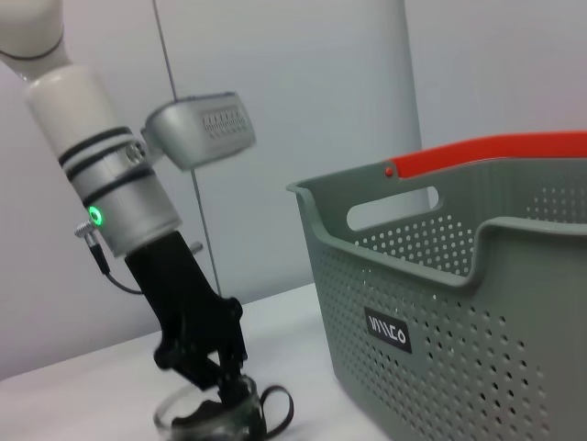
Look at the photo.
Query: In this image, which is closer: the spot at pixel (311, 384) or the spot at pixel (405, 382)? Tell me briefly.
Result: The spot at pixel (405, 382).
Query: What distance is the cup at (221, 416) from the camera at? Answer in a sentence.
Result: That's 17.3 inches.
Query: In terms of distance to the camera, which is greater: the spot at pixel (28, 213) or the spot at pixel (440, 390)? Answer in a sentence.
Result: The spot at pixel (28, 213) lies farther out.
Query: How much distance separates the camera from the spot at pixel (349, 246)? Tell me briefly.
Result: 15.9 inches.
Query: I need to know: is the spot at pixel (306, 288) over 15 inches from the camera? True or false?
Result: true
